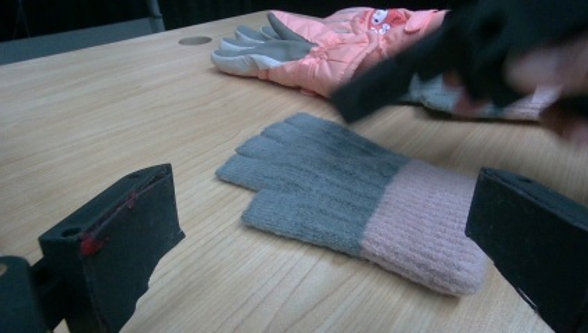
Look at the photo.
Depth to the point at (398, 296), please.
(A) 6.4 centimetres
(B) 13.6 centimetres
B
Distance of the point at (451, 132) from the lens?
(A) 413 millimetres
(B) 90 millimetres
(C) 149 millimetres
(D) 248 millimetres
D
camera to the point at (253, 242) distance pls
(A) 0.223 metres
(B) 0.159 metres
B
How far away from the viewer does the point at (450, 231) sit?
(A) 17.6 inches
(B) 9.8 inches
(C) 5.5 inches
C
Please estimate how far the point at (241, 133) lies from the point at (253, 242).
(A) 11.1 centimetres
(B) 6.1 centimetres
A
